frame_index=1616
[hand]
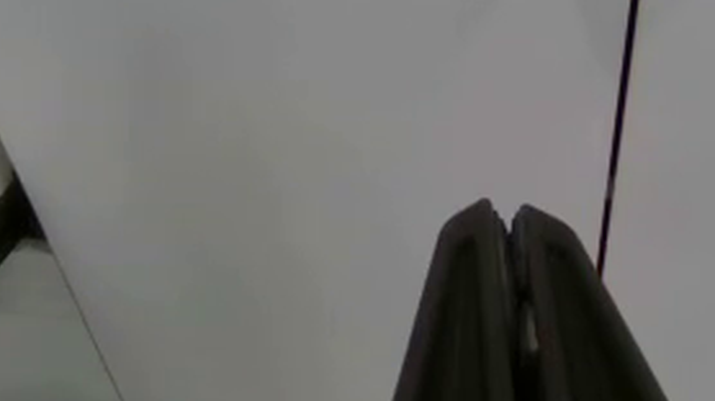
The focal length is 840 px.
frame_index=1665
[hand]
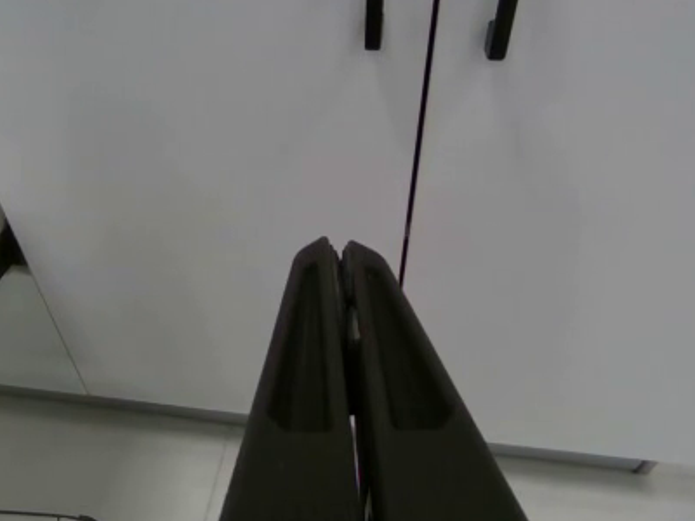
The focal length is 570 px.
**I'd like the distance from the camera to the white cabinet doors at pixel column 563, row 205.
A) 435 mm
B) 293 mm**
A)

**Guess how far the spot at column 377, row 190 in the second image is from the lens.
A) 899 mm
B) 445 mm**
B)

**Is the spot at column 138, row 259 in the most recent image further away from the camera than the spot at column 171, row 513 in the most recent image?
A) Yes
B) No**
B)

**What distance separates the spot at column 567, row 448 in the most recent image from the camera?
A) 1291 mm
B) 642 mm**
B)

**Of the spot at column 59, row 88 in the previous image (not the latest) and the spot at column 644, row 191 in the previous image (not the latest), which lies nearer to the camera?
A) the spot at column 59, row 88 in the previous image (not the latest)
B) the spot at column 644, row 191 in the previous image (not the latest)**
B)

